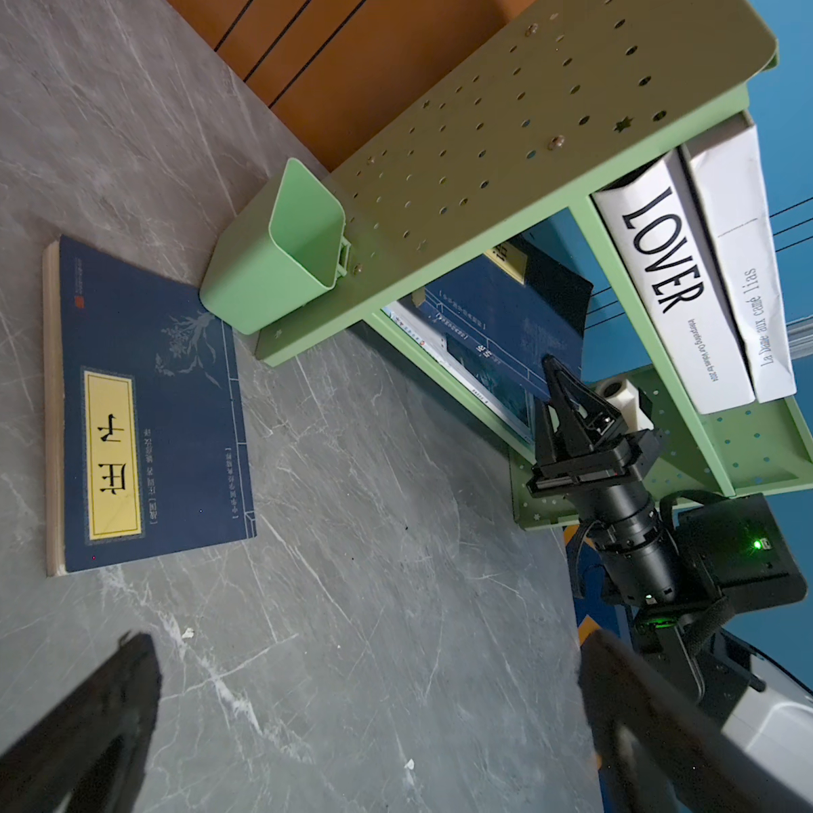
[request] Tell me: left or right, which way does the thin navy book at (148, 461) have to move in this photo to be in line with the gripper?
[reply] Right
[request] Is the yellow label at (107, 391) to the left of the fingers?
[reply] Yes
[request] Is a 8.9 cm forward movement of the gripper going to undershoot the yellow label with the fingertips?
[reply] Yes
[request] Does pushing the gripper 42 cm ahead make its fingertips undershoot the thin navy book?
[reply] No
